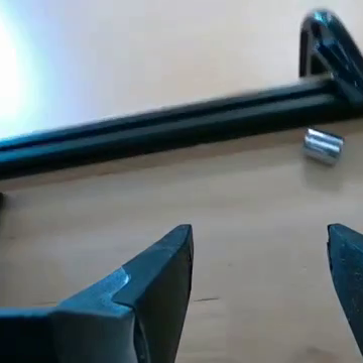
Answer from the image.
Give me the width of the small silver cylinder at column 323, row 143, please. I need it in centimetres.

about 2 cm

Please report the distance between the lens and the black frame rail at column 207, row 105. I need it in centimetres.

about 21 cm

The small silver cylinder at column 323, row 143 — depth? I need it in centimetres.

about 19 cm

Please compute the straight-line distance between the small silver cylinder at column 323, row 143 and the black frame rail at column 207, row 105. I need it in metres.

about 0.08 m

